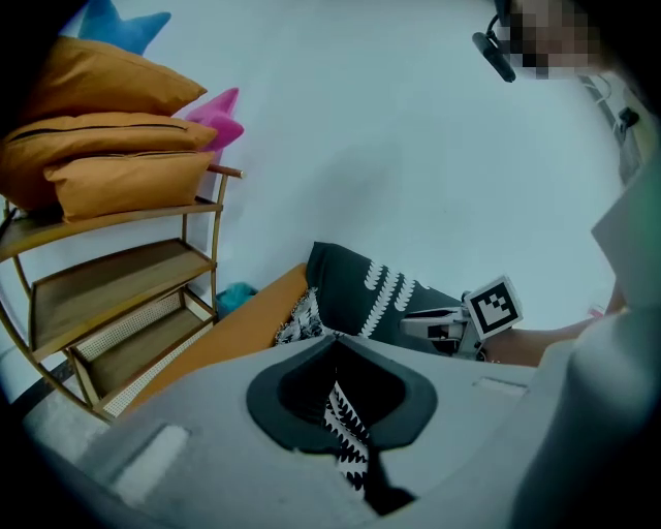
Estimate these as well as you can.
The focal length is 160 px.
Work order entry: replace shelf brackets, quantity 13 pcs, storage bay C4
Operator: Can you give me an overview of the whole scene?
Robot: The scene is a room with a pale wall and a wooden shelf unit on the left, with cushions piled on top of it. A dark pillow with white patterns rests near the middle, on something orange-brown. On the right, a person whose face is blurred out is partly in view, near a device bearing a black-and-white marker.
Operator: i need the depth for the point located at 362,285
(in millimeters)
Robot: About 522 millimetres.
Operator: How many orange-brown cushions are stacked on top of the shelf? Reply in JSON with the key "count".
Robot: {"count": 3}
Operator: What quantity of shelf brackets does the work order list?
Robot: The work order lists 13 pcs.
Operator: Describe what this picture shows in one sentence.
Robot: A wide-angle view from a gripper shows a room with a wooden shelf, cushions, a dark patterned pillow and a person at the right holding a device with a square black-and-white marker.
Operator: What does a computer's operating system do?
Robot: It manages the computer's hardware and lets other programs run on it.
